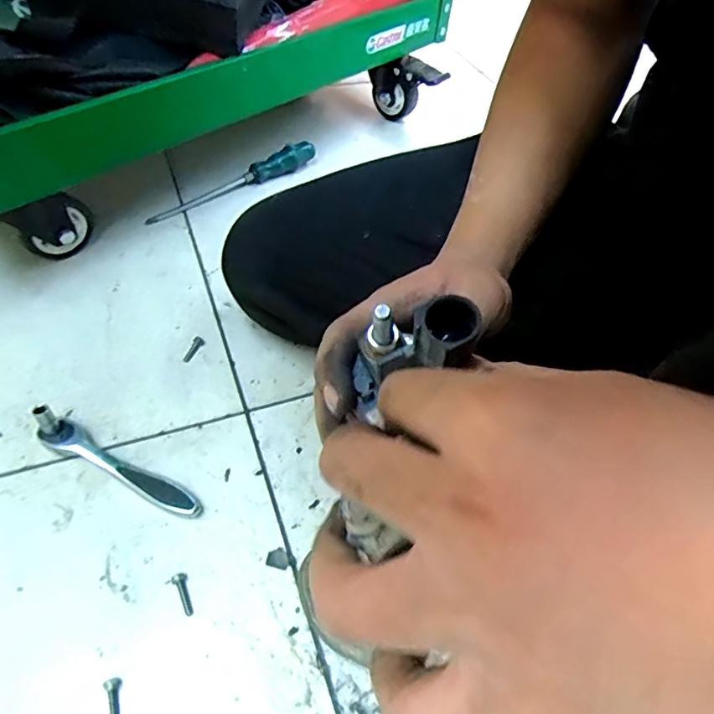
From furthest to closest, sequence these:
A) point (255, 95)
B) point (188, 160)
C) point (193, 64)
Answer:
1. point (188, 160)
2. point (255, 95)
3. point (193, 64)

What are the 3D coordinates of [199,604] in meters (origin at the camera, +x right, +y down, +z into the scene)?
(-0.109, 0.171, 0.349)

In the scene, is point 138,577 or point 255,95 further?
point 255,95

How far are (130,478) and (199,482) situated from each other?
52 millimetres

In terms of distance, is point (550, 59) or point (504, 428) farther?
point (550, 59)

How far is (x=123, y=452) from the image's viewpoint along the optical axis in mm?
415

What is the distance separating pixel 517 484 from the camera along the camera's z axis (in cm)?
10.3

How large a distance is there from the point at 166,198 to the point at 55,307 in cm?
21.2

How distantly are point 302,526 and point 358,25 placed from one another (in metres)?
0.610

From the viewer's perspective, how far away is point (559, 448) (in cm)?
10.3

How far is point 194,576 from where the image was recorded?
0.360 m

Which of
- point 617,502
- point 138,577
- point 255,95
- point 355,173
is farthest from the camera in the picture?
point 255,95

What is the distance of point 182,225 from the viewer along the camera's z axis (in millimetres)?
611

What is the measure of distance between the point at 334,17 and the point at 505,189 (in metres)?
0.448

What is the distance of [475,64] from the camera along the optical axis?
982 mm

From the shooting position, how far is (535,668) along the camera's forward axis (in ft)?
0.348

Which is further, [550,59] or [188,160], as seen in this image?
[188,160]

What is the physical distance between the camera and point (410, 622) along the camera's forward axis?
0.115 meters

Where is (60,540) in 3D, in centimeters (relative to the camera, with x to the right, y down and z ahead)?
(-21.5, 13.4, 36.6)

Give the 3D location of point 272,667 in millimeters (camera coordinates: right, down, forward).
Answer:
(-55, 204, 332)

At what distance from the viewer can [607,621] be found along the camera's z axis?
97 mm

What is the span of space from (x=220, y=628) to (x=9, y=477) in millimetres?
205

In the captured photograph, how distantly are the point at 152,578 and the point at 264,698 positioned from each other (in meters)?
0.111
